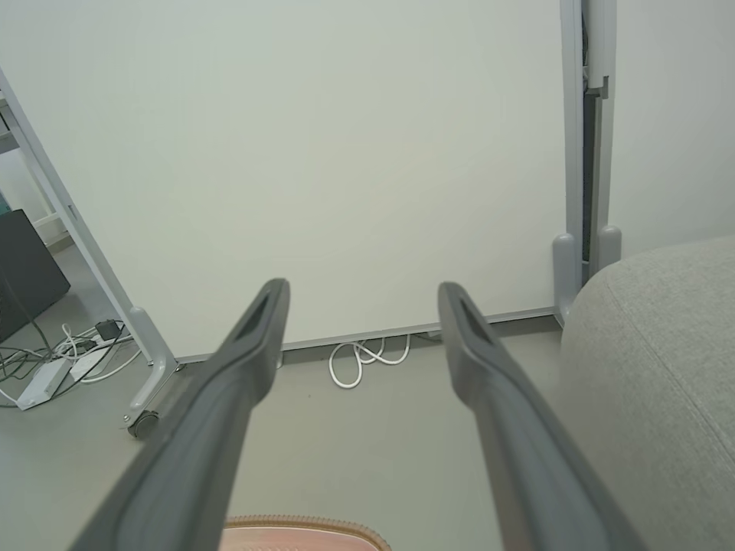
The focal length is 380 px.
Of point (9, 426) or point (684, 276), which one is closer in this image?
point (684, 276)

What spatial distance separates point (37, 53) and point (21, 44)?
33mm

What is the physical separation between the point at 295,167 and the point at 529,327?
61.8 centimetres

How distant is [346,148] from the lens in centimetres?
66.2

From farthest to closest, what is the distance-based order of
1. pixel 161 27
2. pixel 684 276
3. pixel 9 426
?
pixel 9 426, pixel 161 27, pixel 684 276

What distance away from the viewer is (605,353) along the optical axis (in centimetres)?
35.3

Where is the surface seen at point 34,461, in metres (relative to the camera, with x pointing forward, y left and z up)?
(0.863, 0.802, -0.449)

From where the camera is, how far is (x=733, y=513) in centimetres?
20.2

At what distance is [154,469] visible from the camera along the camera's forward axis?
57 millimetres

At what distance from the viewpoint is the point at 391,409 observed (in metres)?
0.75

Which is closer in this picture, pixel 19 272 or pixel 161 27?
pixel 161 27

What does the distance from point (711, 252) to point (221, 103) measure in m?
0.72

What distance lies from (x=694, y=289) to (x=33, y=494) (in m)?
1.20

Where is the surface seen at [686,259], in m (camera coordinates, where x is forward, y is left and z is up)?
(0.369, -0.324, 0.016)

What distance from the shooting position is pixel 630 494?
295 millimetres

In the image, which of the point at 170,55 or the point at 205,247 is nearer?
the point at 170,55

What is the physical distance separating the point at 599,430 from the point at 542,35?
54.9 centimetres

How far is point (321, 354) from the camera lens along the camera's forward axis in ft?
3.14

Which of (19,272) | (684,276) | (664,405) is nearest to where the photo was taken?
(664,405)

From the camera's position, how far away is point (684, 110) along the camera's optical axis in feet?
1.89

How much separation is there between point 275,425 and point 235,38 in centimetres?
72.7

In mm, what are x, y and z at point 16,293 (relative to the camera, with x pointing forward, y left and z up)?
(1554, 1509, -78)

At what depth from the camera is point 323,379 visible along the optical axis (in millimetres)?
879
